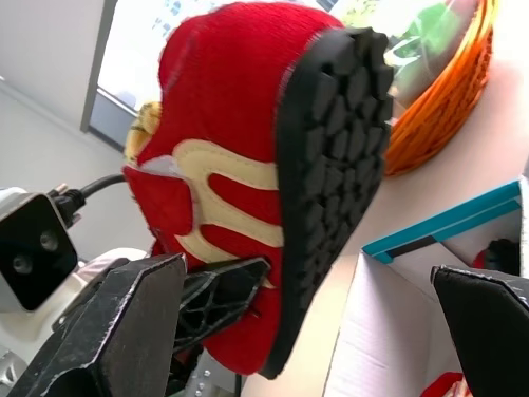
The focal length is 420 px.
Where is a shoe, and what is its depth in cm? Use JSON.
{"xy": [260, 163], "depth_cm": 12.3}
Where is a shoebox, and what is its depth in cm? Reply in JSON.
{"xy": [394, 353], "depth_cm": 30.5}
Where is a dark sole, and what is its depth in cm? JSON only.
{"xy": [333, 131], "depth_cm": 11.8}
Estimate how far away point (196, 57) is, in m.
0.116
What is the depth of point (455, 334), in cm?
9.5
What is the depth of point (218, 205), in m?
0.142
